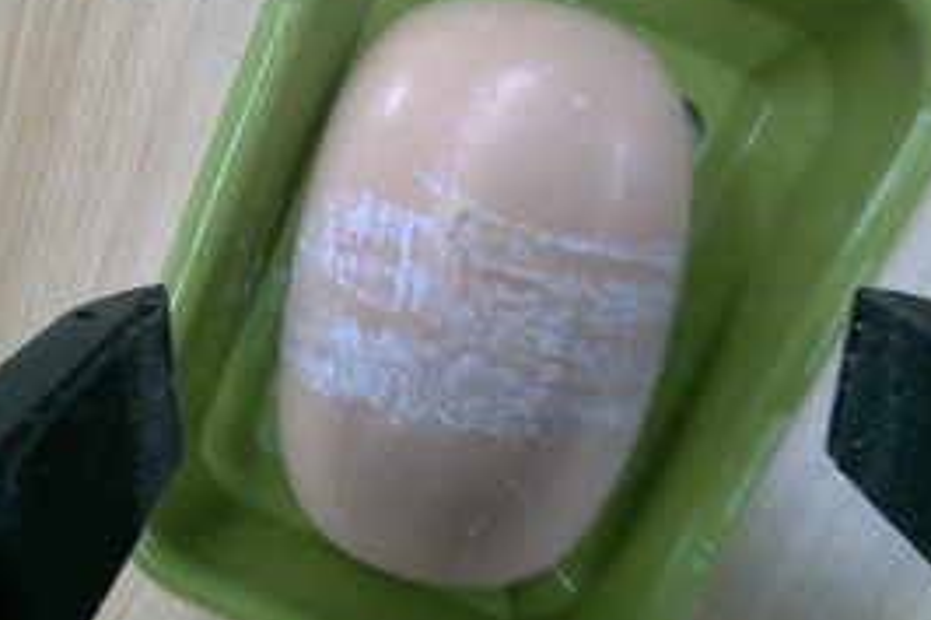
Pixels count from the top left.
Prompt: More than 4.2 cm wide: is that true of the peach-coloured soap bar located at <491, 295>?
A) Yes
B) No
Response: A

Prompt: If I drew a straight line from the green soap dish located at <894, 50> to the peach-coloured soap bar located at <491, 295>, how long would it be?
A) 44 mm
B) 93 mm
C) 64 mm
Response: C

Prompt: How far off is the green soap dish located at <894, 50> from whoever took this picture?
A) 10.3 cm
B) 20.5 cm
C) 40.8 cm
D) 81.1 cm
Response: A

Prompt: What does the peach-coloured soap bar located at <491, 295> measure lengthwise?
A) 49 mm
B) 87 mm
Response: B

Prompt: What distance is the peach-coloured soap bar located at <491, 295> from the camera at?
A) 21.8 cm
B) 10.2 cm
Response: B

